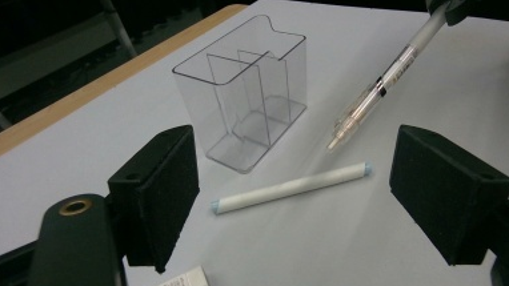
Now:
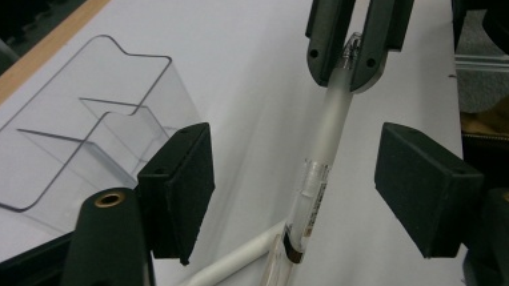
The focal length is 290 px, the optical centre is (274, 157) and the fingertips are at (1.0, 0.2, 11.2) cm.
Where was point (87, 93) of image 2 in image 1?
[244, 48]
